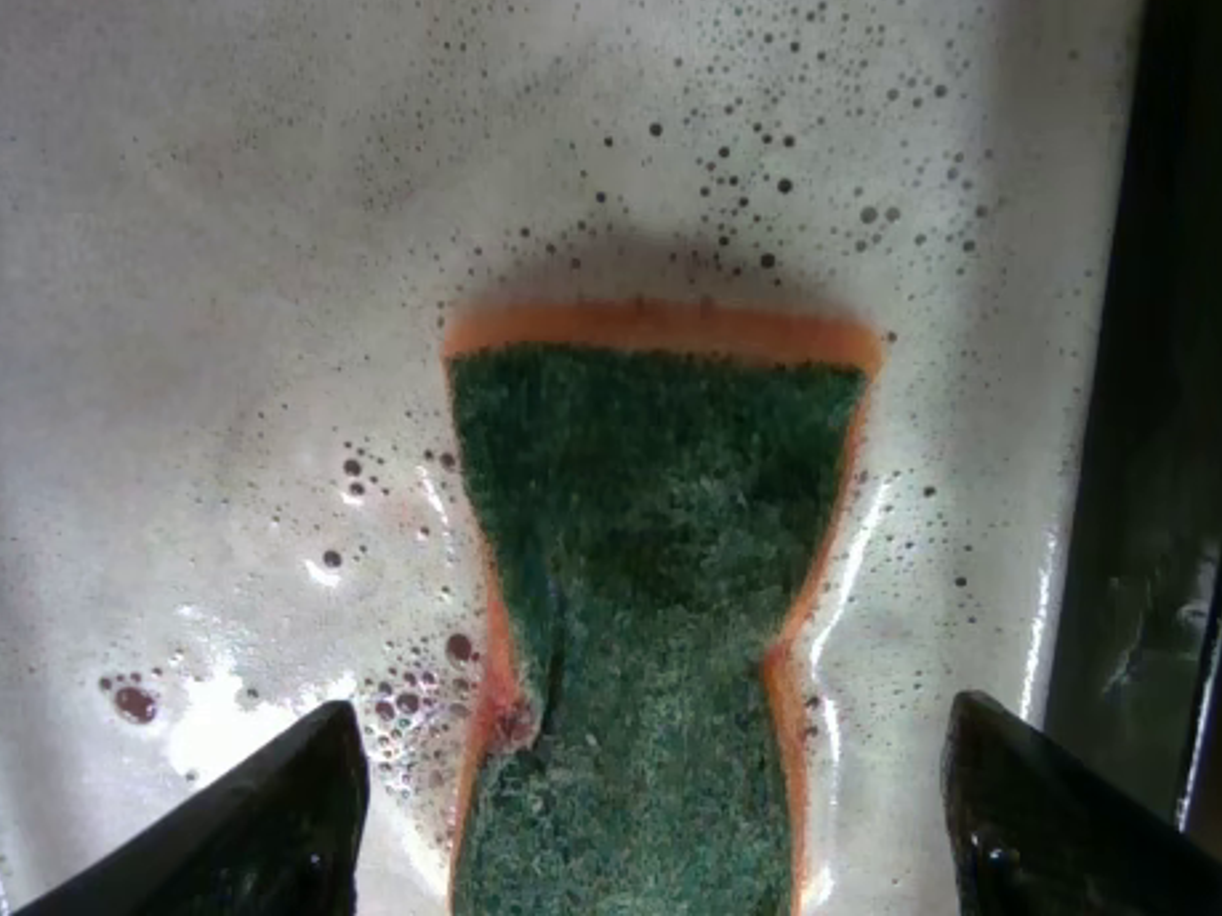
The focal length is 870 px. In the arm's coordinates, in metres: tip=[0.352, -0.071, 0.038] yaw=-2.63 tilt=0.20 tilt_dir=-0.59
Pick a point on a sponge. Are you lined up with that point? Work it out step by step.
Sponge: pixel (653, 414)
Spot straight below the gripper: (667, 653)
Gap right in the image ≈ -0.002 m
Gap up in the image ≈ 0.032 m
Image right, in the arm's axes = (cos(yaw), sin(yaw)) = (cos(-2.63), sin(-2.63)) = (-0.872, -0.490)
Image up, in the arm's axes = (-sin(yaw), cos(yaw)) = (0.490, -0.872)
Move = gap right · image right + gap up · image up = -0.002 · (-0.872, -0.490) + 0.032 · (0.490, -0.872) = (0.017, -0.027) m
Goal = tip + move = (0.352, -0.071) + (0.017, -0.027) = (0.369, -0.098) m
Length of the move = √(0.017² + (-0.027)²) = 0.032 m
Lined up (within 0.02 m)? 0.032 ≥ 0.02, so no
